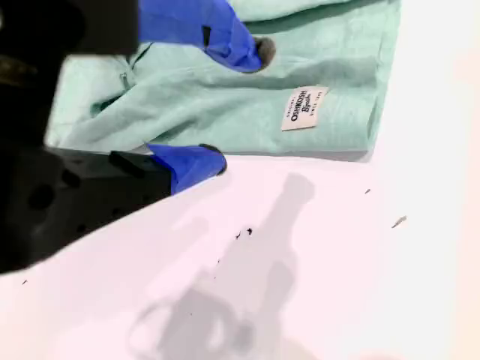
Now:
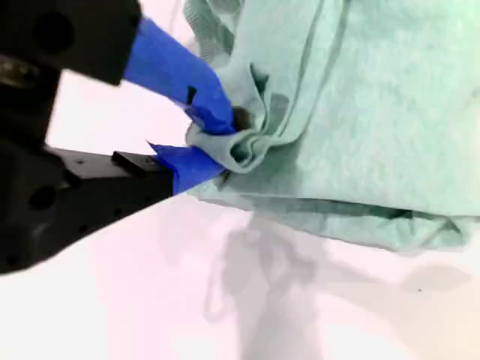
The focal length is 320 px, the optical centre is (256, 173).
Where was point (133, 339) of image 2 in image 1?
out of view
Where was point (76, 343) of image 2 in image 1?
out of view
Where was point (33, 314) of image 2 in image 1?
out of view
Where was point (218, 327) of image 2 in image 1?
[38, 279]
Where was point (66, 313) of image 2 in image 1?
out of view
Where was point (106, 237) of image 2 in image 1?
out of view
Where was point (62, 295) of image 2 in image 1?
out of view
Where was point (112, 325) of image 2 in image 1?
out of view
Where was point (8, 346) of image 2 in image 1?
out of view
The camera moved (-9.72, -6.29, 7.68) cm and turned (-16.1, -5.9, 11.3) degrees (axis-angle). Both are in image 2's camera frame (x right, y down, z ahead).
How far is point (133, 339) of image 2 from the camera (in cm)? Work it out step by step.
In image 1: out of view, so can't triangulate
Depth by eye ≈ 24.9 cm
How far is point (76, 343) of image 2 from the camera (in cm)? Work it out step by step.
In image 1: out of view, so can't triangulate
Depth by eye ≈ 30.0 cm
